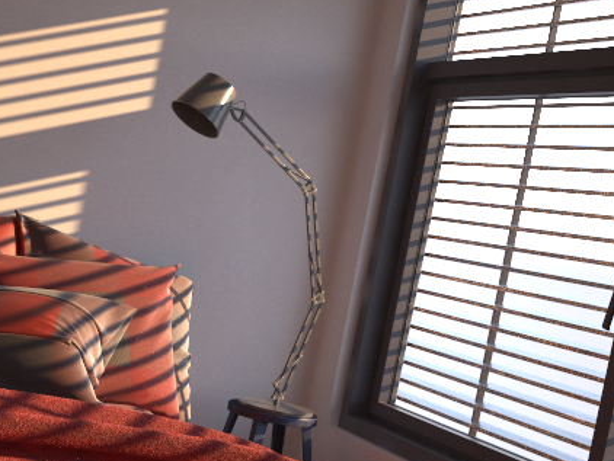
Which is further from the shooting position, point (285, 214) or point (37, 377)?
point (285, 214)

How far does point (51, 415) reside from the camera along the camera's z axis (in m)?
3.02

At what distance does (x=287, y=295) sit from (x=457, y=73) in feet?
3.54

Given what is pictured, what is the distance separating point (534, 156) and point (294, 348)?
1085 mm

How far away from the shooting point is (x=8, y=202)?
4623mm

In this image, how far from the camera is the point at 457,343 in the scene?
4.65 m

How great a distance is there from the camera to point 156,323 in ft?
13.7

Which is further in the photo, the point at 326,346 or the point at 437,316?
the point at 326,346

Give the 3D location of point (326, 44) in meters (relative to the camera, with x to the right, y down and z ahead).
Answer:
(0.07, -0.72, 5.13)

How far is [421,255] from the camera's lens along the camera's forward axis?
498 cm

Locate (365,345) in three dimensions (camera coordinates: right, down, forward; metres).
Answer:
(0.23, 0.45, 5.03)

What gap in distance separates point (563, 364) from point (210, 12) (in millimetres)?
1879

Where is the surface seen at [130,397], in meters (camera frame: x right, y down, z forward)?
(-0.55, 0.52, 3.99)

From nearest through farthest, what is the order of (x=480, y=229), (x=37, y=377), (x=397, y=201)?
(x=37, y=377) < (x=480, y=229) < (x=397, y=201)

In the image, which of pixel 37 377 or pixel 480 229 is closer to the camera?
pixel 37 377

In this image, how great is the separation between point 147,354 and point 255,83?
1369mm

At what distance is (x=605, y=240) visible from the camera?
4.04m

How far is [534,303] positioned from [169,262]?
4.63ft

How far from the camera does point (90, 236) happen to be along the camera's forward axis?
4768 mm

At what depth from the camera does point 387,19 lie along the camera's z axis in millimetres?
5164

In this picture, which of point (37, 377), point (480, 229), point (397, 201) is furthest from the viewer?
point (397, 201)

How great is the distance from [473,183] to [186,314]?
3.73 feet

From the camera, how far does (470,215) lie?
4.73 meters
